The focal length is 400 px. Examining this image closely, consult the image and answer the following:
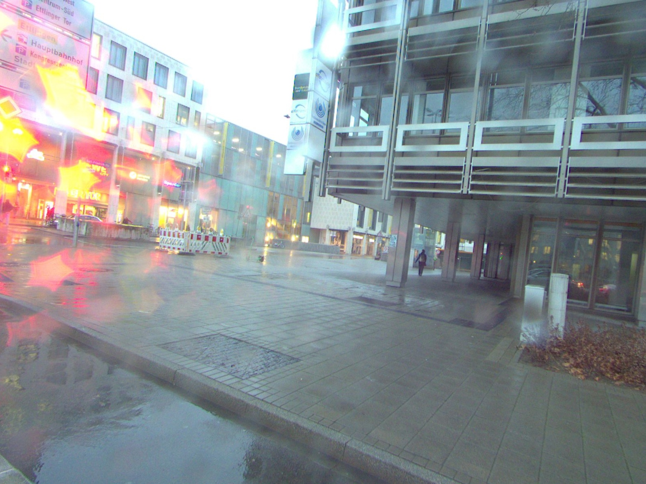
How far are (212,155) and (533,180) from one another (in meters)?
55.0

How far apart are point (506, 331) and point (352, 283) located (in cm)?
649

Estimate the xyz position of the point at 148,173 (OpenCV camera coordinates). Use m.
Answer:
(-22.25, -8.46, 52.93)

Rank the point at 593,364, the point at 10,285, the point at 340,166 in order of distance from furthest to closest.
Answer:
the point at 340,166 > the point at 10,285 > the point at 593,364

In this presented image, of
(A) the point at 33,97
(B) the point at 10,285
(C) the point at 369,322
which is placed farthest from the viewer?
(A) the point at 33,97

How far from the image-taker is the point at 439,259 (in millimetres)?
52719

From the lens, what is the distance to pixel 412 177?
1342cm

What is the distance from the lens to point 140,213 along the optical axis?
52.5 m

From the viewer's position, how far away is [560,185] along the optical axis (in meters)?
11.0

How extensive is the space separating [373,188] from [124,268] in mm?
7945

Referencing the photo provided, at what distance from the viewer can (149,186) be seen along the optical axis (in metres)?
53.2

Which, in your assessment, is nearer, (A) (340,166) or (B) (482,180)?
(B) (482,180)

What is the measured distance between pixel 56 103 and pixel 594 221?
54.0ft

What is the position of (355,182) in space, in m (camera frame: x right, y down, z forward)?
(1.23, -2.09, 14.61)

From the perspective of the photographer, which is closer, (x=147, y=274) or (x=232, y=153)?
(x=147, y=274)

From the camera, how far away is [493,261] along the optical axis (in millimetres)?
33049

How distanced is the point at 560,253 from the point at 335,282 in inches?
318

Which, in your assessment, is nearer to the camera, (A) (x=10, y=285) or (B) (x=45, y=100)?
(A) (x=10, y=285)

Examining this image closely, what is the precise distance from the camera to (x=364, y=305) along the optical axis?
9.31 meters

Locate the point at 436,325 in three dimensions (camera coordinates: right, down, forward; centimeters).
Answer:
(233, 164, 795)

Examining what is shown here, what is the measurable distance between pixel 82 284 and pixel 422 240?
1464 inches

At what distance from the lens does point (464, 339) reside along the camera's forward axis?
22.3ft

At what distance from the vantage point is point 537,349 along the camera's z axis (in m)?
5.90
